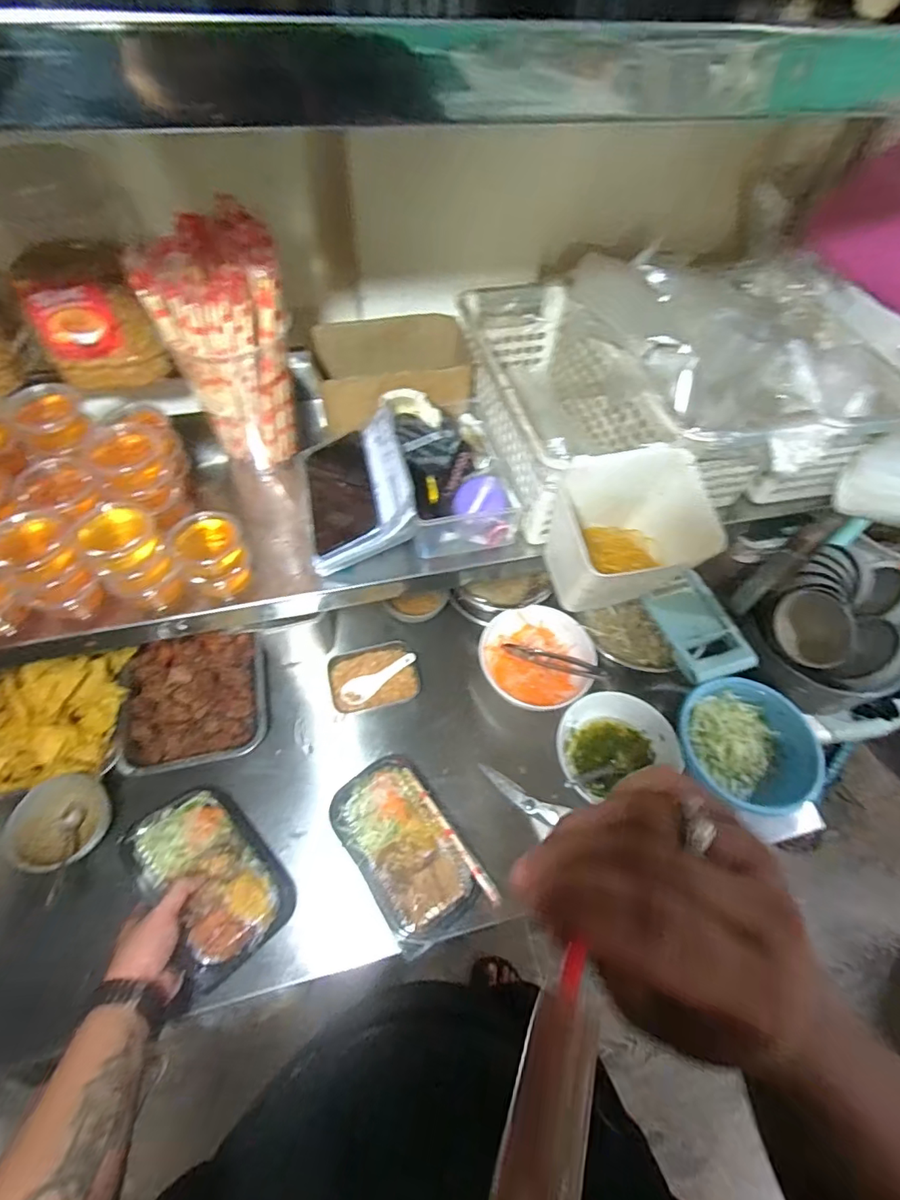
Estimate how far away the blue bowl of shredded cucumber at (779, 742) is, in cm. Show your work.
Edges: (681, 747), (823, 748)
Physical size across the view ≈ 21.4 cm
Size in pixels = sqrt((823 - 681)^2 + (748 - 747)^2) = 142 px
Focal length ≈ 520 px
Distance = focal length * physical size / size in pixels = 520 * 21.4 / 142 = 78.4 cm
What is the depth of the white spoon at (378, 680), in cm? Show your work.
Edges: (340, 696), (416, 659)
Physical size across the view ≈ 13.4 cm
Size in pixels = sqrt((416 - 340)^2 + (696 - 659)^2) = 85 px
Distance = focal length * physical size / size in pixels = 520 * 13.4 / 85 = 82.0 cm
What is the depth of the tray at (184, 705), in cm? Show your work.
Edges: (121, 713), (269, 713)
Physical size across the view ≈ 22.8 cm
Size in pixels = 269 - 121 = 148 px
Distance = focal length * physical size / size in pixels = 520 * 22.8 / 148 = 80.1 cm
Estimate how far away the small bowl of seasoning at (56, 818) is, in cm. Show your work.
Edges: (5, 824), (110, 824)
Physical size across the view ≈ 13.7 cm
Size in pixels = 110 - 5 = 105 px
Distance = focal length * physical size / size in pixels = 520 * 13.7 / 105 = 67.8 cm
